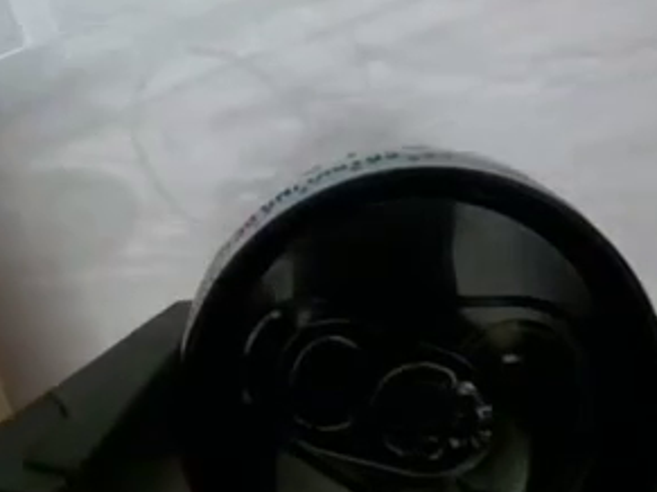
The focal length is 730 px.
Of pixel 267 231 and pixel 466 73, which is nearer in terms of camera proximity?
pixel 267 231

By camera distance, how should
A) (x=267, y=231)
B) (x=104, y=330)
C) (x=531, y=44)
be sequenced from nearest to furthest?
(x=267, y=231)
(x=531, y=44)
(x=104, y=330)

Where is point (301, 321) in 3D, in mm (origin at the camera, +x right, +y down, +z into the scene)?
(-3, 8, 79)

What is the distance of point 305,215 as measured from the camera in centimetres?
7.9

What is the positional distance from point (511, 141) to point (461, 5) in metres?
0.046

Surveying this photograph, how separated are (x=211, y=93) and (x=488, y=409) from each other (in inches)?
7.10

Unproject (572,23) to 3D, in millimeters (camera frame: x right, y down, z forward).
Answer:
(77, -71, 227)

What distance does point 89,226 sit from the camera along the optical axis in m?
0.245

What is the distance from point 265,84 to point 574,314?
0.174m

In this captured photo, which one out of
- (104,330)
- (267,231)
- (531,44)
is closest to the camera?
(267,231)

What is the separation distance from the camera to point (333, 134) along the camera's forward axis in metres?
0.236

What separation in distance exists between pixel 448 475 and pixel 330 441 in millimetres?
13

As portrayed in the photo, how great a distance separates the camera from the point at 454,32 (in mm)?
229

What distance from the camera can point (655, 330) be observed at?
0.081m

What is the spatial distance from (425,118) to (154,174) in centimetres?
9.1

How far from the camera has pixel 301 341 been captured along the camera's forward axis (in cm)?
7.9

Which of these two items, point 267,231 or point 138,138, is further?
point 138,138

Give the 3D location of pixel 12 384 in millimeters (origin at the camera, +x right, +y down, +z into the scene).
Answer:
(-108, 47, 254)

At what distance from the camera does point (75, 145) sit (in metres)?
0.241

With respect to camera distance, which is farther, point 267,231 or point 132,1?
point 132,1

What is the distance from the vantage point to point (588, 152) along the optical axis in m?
0.233

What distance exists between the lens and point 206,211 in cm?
24.2
